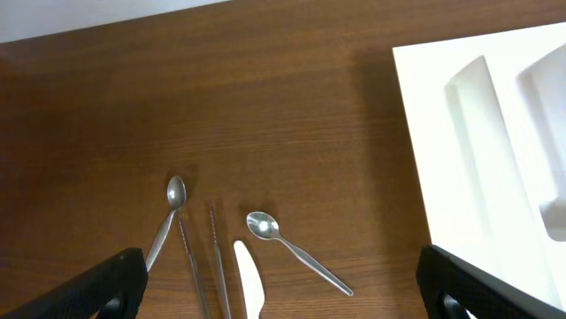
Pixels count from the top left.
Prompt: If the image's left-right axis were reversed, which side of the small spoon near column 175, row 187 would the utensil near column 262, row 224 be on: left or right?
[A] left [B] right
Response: A

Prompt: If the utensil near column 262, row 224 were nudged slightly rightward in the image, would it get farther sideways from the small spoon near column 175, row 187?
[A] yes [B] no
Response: A

